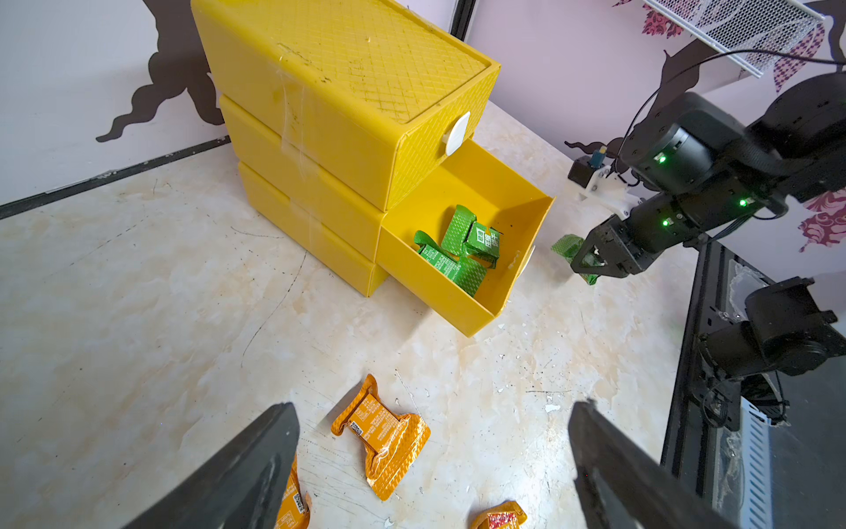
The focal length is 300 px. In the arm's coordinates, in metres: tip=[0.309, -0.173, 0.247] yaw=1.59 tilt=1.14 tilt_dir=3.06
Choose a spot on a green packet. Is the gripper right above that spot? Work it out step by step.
Green packet: at (568, 247)
Going straight down, the gripper lands at: (371, 469)
Gap right in the image ≈ 0.269 m
Gap up in the image ≈ 0.268 m
Image right, in the arm's axes = (cos(yaw), sin(yaw)) = (cos(1.59), sin(1.59)) = (-0.019, 1.000)
Image up, in the arm's axes = (-sin(yaw), cos(yaw)) = (-1.000, -0.019)
Move = gap right · image right + gap up · image up = 0.269 · (-0.019, 1.000) + 0.268 · (-1.000, -0.019) = (-0.273, 0.264) m
Target = tip + move = (0.309, -0.173) + (-0.273, 0.264) = (0.036, 0.091) m
Length of the move = √((-0.273)² + 0.264²) = 0.380 m
Lined up (within 0.02 m)? 0.380 ≥ 0.02, so no
